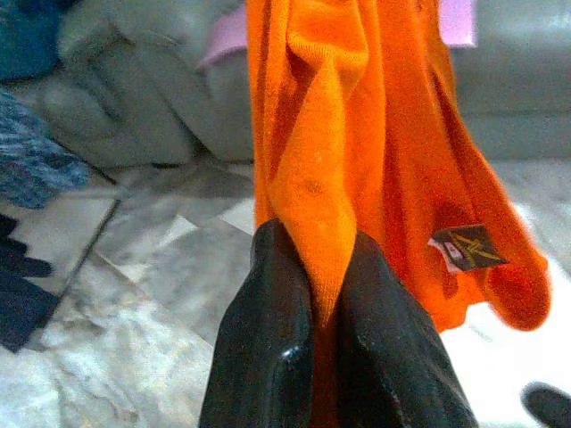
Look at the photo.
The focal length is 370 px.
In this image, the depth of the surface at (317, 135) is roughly 0.072 m.
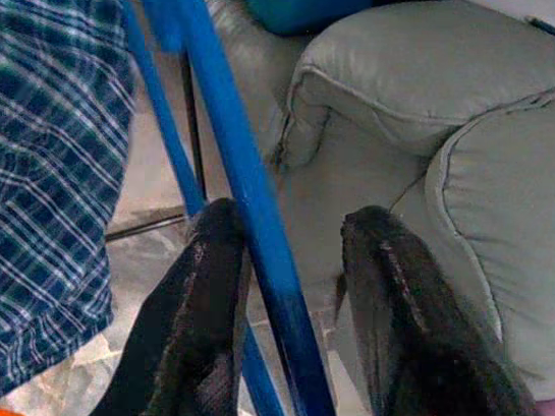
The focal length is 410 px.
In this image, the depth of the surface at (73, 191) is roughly 0.187 m.
